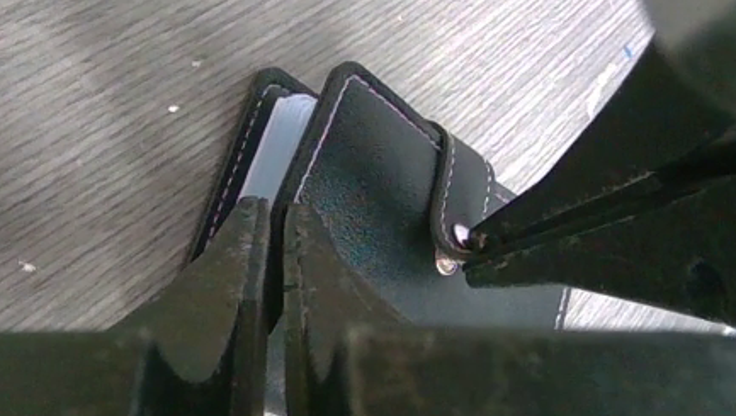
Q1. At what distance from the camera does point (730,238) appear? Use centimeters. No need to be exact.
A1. roughly 10 centimeters

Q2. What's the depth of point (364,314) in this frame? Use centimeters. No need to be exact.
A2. roughly 9 centimeters

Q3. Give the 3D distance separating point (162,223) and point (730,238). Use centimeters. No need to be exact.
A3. roughly 11 centimeters

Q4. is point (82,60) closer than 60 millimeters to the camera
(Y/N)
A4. N

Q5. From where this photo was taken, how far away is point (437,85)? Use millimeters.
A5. roughly 218 millimeters

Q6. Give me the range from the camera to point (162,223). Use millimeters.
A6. roughly 155 millimeters

